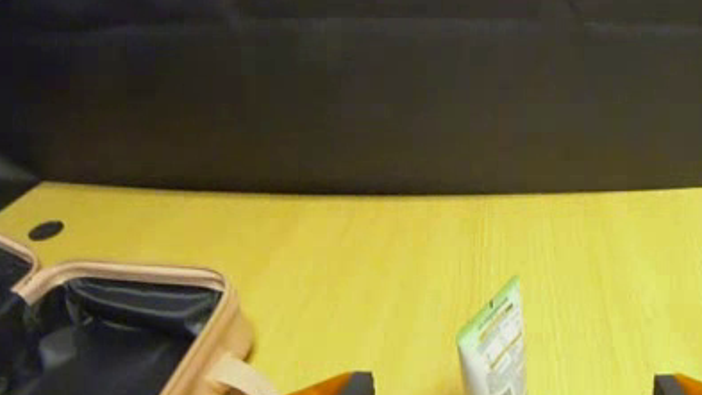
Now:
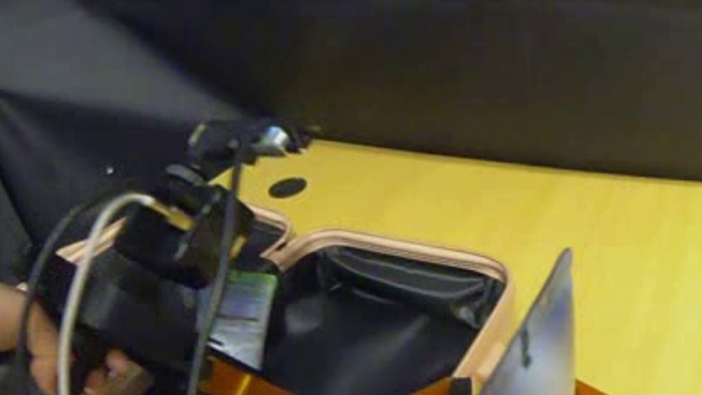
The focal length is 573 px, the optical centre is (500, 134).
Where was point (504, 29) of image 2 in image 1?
[225, 52]
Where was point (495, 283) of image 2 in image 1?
[217, 295]
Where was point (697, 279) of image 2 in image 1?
[436, 287]
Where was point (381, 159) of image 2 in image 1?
[132, 198]
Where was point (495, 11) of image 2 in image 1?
[216, 34]
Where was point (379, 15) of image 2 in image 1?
[112, 46]
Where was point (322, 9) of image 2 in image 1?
[62, 43]
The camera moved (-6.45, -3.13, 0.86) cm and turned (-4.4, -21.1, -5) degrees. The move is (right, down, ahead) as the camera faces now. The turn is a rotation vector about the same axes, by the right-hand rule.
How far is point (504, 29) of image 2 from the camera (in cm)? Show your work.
In image 1: (225, 52)
Lens distortion: too large to triangulate
Estimated depth: about 58.0 cm
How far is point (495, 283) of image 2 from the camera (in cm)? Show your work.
In image 1: (217, 295)
Lens distortion: too large to triangulate
Estimated depth: about 43.8 cm
